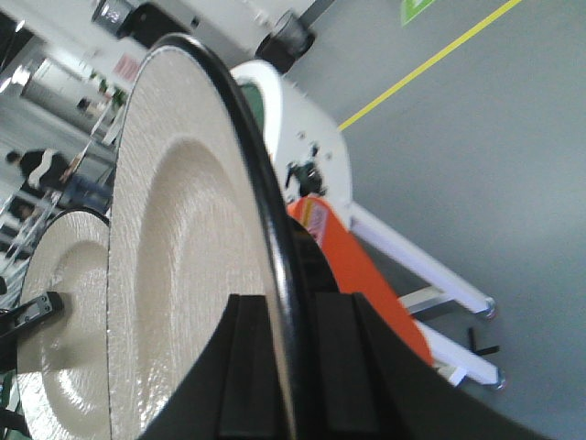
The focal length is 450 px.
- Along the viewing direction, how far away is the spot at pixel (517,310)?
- 1230 millimetres
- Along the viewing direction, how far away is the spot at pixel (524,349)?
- 1172 millimetres
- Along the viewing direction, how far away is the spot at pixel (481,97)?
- 1703 millimetres
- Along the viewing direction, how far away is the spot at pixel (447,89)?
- 1894 millimetres
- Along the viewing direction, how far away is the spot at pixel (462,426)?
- 65 millimetres
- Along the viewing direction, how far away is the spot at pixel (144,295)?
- 226 millimetres
